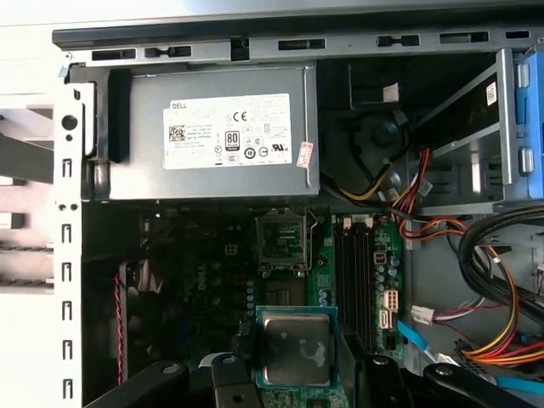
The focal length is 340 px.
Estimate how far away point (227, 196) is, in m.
0.202
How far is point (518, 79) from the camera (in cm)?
19.1
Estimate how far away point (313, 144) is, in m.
0.200
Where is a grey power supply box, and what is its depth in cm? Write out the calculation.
Pixel: (219, 132)
Edges: (130, 133), (316, 129)
Size in the image = √((316 - 130)² + (133 - 129)²) = 186 px
Actual size ≈ 11.4 cm
Distance = focal length × actual size / size in the image = 340 × 11.4 / 186 = 20.8 cm
